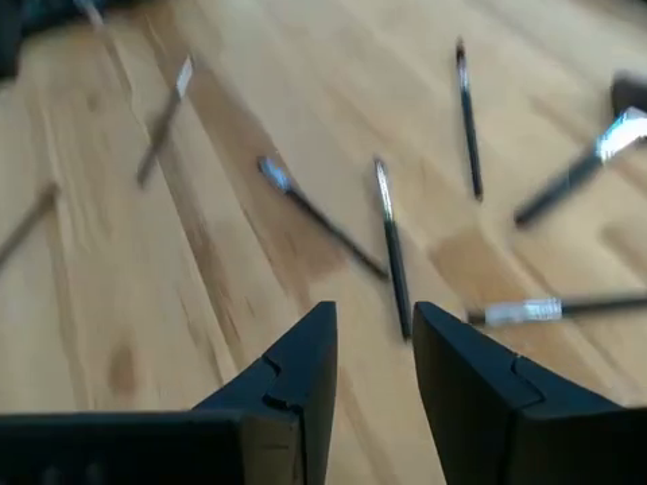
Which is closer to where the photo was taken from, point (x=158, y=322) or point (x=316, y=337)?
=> point (x=316, y=337)
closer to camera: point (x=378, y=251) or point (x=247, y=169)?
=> point (x=378, y=251)
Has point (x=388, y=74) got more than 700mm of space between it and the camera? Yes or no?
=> no
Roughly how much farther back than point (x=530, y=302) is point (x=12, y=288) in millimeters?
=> 79
